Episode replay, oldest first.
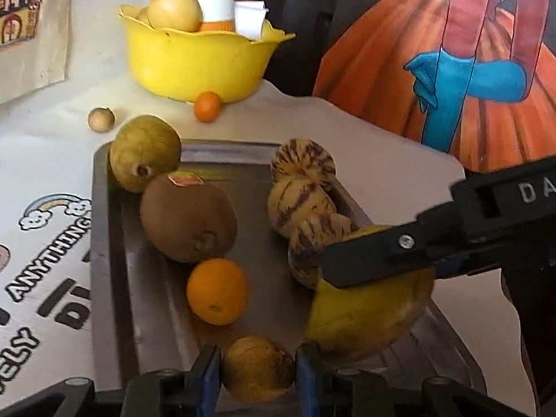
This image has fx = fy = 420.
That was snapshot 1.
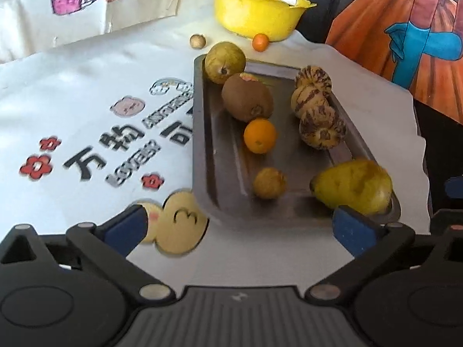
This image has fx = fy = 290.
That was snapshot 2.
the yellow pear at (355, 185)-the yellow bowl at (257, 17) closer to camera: yellow pear
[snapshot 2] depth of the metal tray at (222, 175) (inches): 10.1
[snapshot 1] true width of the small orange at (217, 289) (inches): 1.2
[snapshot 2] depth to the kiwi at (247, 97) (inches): 11.8
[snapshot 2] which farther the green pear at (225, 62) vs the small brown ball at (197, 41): small brown ball
